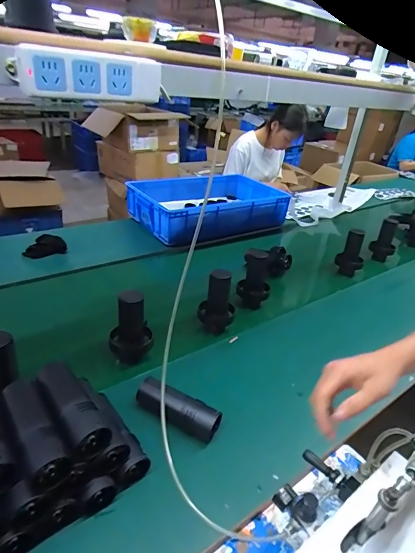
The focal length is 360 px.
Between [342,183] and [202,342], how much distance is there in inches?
51.07

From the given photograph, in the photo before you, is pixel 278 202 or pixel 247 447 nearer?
pixel 247 447

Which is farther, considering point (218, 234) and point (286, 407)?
point (218, 234)

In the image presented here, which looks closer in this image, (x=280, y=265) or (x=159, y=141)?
(x=280, y=265)

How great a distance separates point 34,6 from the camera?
0.424m

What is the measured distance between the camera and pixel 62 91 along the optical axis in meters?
0.416

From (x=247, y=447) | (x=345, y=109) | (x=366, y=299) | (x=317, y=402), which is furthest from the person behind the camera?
(x=345, y=109)

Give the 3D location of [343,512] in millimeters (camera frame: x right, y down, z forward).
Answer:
(165, 287, 434)

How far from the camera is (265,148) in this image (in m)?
1.965

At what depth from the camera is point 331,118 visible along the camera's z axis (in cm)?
170.8

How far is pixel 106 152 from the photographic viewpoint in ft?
8.497

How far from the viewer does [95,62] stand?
0.423m

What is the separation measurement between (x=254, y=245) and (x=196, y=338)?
767 millimetres

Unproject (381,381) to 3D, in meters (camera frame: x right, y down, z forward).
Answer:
(0.214, 0.130, 0.439)

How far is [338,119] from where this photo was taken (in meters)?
1.718

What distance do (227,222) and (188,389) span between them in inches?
34.42

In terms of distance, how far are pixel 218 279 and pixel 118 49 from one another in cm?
55.7

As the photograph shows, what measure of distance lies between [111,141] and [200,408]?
7.193 feet

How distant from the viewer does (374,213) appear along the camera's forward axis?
80.63 inches

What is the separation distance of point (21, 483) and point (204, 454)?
0.300 m

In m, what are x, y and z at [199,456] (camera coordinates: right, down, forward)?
(-0.014, 0.319, 0.633)

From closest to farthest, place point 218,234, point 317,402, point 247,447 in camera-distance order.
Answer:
1. point 317,402
2. point 247,447
3. point 218,234

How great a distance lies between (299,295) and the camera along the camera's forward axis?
2062 millimetres
